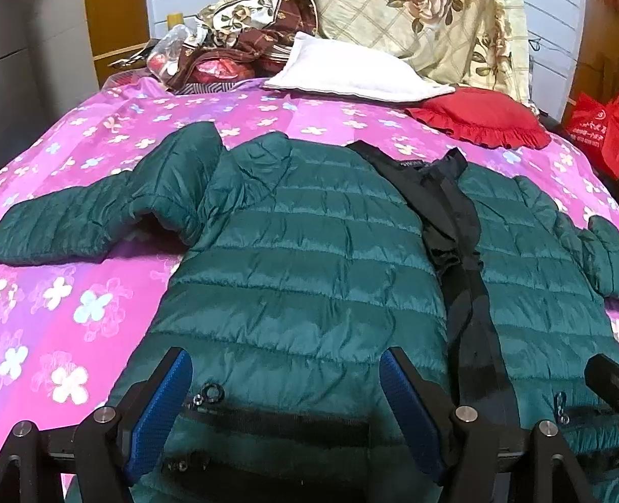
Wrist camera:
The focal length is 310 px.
Q: Report the depth value at the pink flowered bed located at [33, 294].
Options: 45.6 centimeters | 22.8 centimeters | 91.1 centimeters
A: 22.8 centimeters
Q: i need the depth for the spot at pixel [434, 224]
Options: 29.1 centimeters | 59.7 centimeters
A: 29.1 centimeters
Q: Guess how far the spot at pixel [294, 435] is from the lens.
Options: 8.1 centimeters | 4.5 centimeters | 2.5 centimeters | 14.7 centimeters
A: 14.7 centimeters
Q: how far the green puffer jacket located at [312, 254] from the pink flowered bed located at [33, 294]
Options: 29.2 centimeters | 52.2 centimeters | 16.4 centimeters
A: 29.2 centimeters
